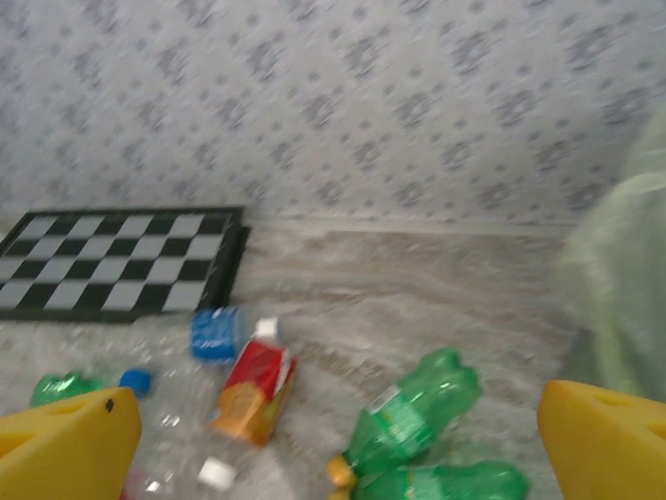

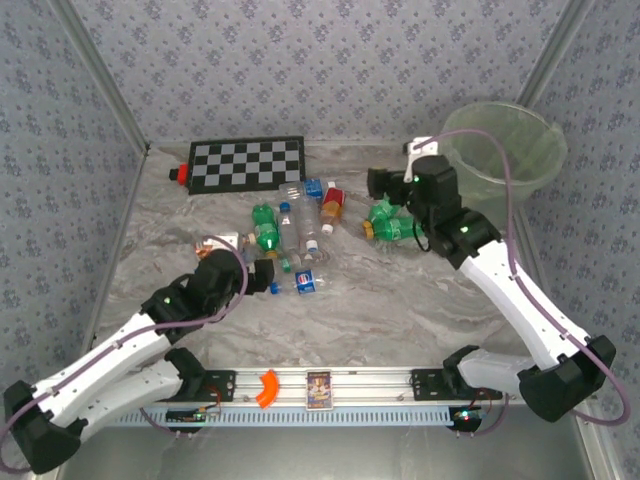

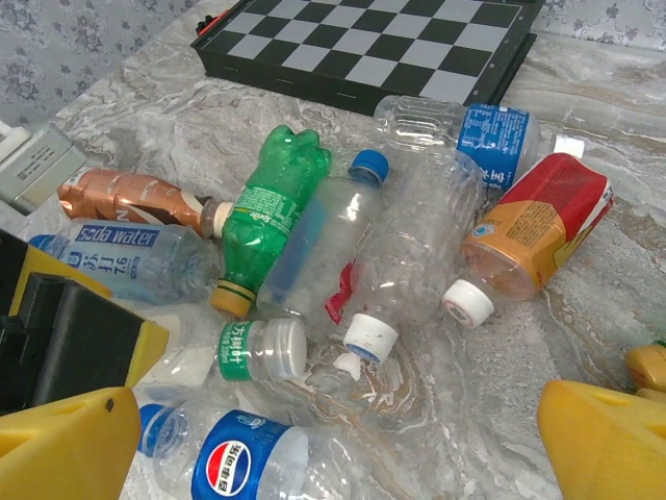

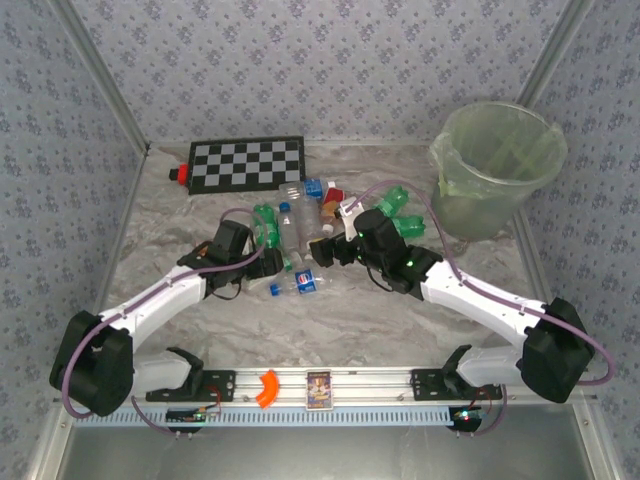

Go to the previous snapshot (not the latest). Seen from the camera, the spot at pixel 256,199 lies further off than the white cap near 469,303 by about 5 centimeters.
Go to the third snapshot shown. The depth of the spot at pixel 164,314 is 27 centimeters.
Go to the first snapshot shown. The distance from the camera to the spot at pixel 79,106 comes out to 55 centimeters.
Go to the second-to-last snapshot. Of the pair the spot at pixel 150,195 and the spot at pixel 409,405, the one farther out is the spot at pixel 150,195.
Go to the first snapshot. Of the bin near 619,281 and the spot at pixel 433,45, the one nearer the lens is the bin near 619,281.
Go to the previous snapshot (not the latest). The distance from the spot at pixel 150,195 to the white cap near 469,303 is 27 centimeters.
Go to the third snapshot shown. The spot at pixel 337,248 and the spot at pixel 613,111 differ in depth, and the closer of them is the spot at pixel 337,248.
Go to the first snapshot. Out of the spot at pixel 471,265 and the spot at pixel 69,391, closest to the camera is the spot at pixel 69,391.
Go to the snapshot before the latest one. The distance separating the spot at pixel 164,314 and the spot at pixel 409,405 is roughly 17 centimeters.
